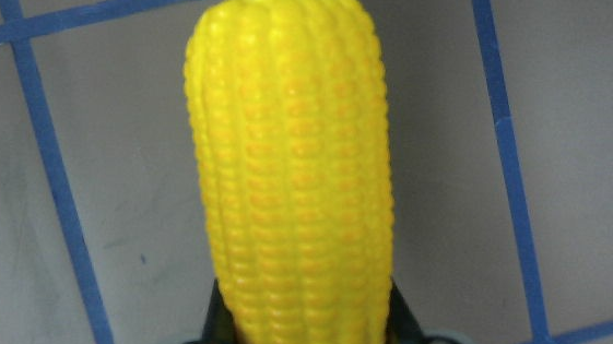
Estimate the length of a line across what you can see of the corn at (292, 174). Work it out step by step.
Actual span ≈ 4.7 cm
Edge pixels: (200, 180), (389, 169)
Span in pixels = √((389 − 200)² + (180 − 169)²) = 189 px
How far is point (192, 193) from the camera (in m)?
0.266
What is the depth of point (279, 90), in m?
0.112
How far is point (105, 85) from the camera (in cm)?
25.6
